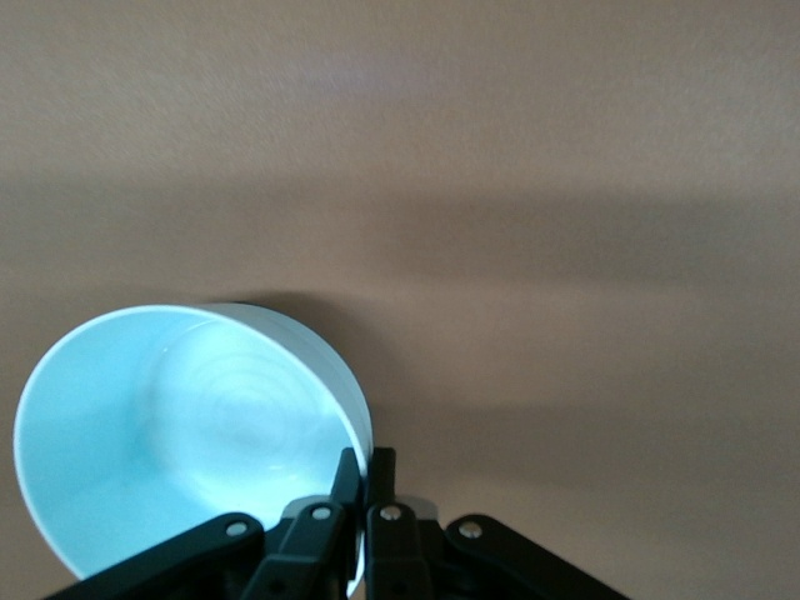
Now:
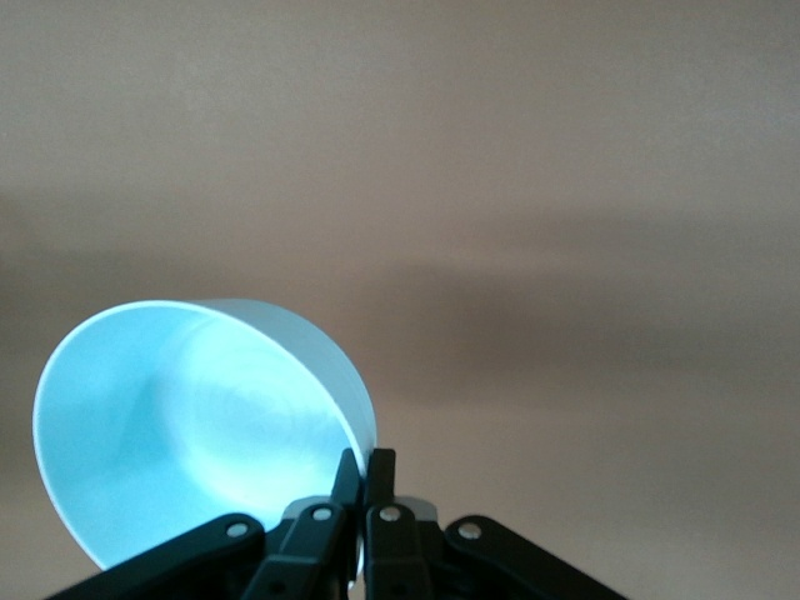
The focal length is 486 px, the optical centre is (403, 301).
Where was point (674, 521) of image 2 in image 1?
out of view
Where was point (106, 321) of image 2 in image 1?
moved
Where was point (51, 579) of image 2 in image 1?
out of view
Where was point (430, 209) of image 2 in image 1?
[352, 349]
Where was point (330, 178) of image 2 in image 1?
[138, 285]
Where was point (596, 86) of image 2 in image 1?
[713, 90]
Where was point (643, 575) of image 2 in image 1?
out of view
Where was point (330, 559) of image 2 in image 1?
on the gripper
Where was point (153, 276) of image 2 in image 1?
out of view
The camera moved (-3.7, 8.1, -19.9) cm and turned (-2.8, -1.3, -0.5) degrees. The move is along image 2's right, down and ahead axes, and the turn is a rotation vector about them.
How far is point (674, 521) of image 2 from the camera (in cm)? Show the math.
Match in image 1: out of view, so can't triangulate
Depth by eye ≈ 44.9 cm
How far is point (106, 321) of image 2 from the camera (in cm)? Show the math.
Match in image 1: it moved, so can't triangulate
Depth by eye ≈ 15.5 cm
